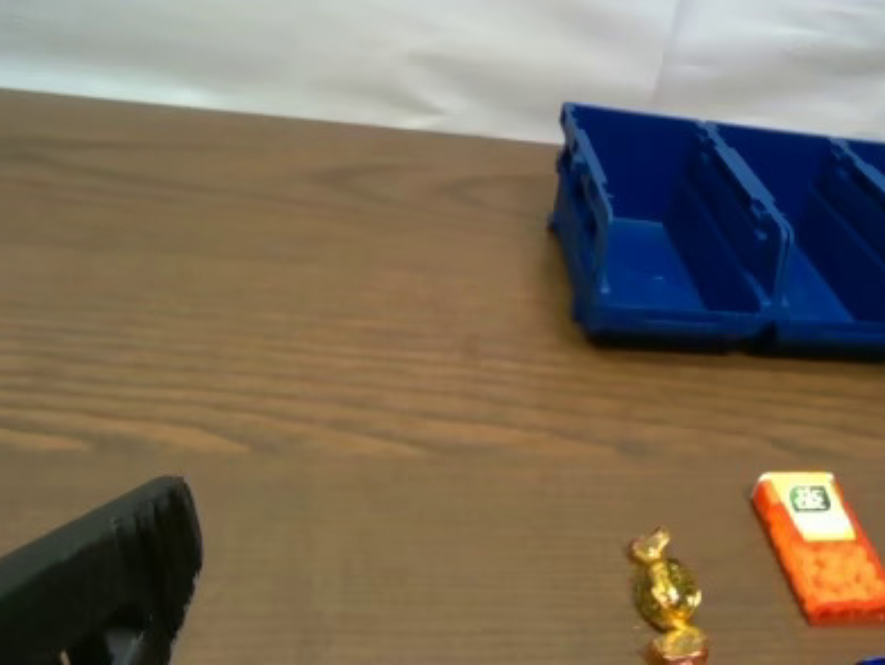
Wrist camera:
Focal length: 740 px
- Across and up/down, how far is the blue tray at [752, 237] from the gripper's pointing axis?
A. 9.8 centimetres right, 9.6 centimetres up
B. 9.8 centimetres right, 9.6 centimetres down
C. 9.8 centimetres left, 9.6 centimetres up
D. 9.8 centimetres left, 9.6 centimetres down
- B
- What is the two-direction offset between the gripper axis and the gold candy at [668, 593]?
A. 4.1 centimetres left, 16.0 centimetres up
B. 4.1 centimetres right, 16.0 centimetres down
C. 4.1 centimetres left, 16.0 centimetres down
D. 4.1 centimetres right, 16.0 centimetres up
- B
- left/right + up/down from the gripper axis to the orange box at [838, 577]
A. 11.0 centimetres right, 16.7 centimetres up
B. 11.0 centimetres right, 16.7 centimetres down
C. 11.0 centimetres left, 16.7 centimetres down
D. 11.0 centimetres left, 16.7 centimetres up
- B
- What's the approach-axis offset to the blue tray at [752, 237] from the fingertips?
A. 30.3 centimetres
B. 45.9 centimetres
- A
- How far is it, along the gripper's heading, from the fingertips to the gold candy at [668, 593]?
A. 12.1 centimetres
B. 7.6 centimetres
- A
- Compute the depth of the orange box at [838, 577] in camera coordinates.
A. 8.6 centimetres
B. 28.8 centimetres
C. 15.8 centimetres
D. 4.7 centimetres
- B
